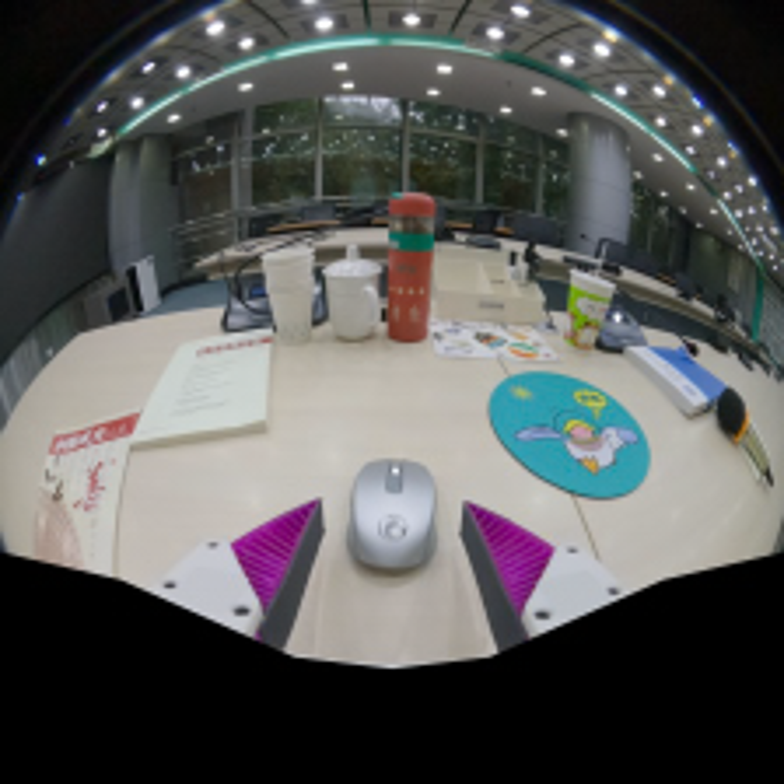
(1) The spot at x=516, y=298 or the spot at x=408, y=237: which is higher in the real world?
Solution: the spot at x=408, y=237
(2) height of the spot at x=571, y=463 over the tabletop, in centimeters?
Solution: about 0.0 centimetres
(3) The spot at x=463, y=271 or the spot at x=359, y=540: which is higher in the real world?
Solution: the spot at x=463, y=271
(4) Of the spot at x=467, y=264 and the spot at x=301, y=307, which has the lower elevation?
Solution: the spot at x=301, y=307
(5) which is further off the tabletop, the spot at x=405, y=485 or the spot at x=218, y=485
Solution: the spot at x=405, y=485
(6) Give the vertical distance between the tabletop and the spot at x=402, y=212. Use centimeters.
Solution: about 19.4 centimetres
